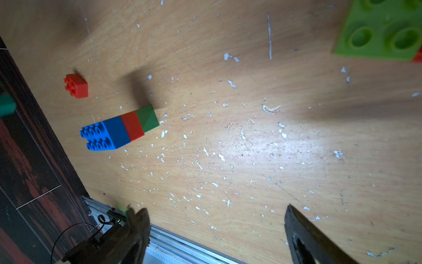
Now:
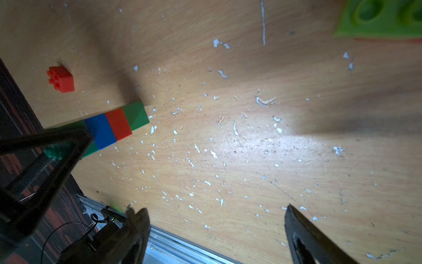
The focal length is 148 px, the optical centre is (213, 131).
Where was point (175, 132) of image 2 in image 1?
[184, 136]
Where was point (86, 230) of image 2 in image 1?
[91, 231]
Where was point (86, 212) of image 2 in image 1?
[91, 214]
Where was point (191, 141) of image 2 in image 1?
[201, 145]
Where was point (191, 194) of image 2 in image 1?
[198, 195]
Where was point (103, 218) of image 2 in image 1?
[108, 219]
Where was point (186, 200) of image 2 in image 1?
[193, 201]
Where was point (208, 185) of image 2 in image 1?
[215, 187]
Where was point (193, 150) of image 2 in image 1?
[202, 153]
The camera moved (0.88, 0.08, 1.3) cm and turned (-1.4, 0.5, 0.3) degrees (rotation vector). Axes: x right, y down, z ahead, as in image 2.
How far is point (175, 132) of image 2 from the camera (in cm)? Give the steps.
In image 1: (184, 136)
Lens distortion: small
Corrected for the turn = (184, 136) rotated by (1.4, -0.5, -0.3) degrees = (183, 133)
Parallax in x = 183 − 175 = 8 px, too small to triangulate
Estimated depth ≈ 19.8 cm
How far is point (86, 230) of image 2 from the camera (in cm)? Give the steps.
In image 1: (91, 231)
Lens distortion: small, but non-square pixels can throw off triangulation
Estimated depth ≈ 65.5 cm
